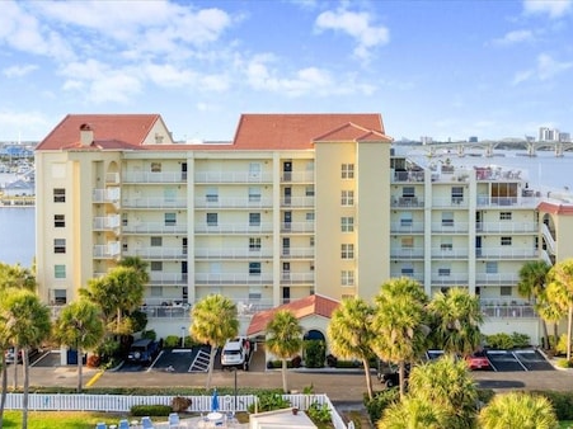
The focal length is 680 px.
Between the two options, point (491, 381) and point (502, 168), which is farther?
point (502, 168)

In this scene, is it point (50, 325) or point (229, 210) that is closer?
point (50, 325)

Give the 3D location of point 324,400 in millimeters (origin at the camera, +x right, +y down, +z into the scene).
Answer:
(1861, 9061, 33199)

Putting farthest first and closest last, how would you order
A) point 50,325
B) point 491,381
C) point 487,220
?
point 487,220, point 491,381, point 50,325

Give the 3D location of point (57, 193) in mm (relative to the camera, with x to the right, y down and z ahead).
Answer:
(-16307, -1499, 49996)

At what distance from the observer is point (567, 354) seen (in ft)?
138

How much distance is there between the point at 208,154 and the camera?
164ft

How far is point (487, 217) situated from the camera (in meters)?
49.4

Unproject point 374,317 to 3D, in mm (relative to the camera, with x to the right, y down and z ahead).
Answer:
(4192, 4951, 32454)

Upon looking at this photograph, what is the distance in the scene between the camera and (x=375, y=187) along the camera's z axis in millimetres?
46827

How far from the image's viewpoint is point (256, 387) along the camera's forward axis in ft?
125

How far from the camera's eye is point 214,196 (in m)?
51.0

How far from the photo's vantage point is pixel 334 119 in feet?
176

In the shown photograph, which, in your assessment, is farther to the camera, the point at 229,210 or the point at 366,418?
the point at 229,210

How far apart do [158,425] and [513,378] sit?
2052cm

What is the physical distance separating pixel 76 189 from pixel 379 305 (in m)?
25.9

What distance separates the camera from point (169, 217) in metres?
51.3

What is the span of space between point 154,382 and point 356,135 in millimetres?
21121

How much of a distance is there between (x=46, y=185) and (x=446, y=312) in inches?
1218

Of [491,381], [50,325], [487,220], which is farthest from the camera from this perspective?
[487,220]

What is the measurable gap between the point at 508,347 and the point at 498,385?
773cm

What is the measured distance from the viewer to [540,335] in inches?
1801

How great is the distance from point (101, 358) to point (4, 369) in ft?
39.6
